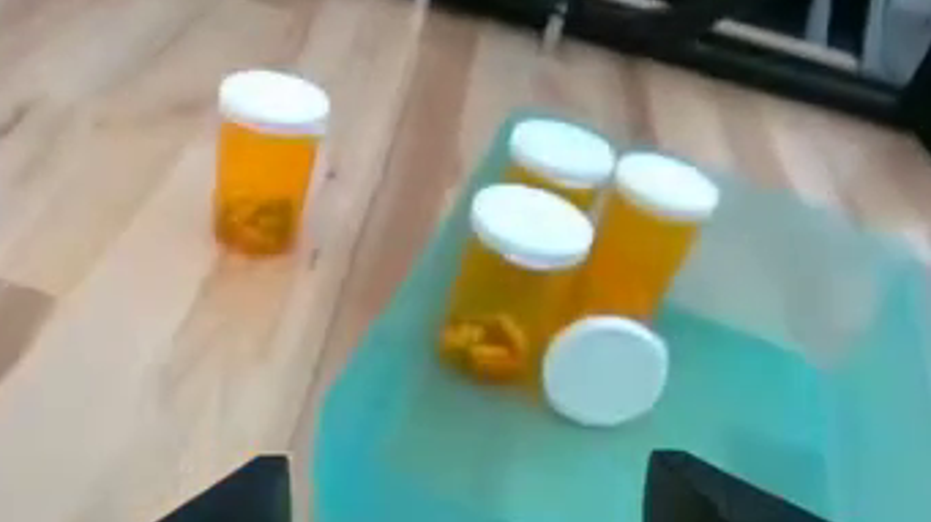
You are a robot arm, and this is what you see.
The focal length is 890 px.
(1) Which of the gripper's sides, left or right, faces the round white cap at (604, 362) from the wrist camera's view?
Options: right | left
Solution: right
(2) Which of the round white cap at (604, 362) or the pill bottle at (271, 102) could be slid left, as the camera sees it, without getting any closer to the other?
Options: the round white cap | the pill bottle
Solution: the pill bottle
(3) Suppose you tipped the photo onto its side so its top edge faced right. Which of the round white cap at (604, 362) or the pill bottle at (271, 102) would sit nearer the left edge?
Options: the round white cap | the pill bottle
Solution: the round white cap
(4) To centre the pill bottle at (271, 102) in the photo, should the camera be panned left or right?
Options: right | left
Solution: left
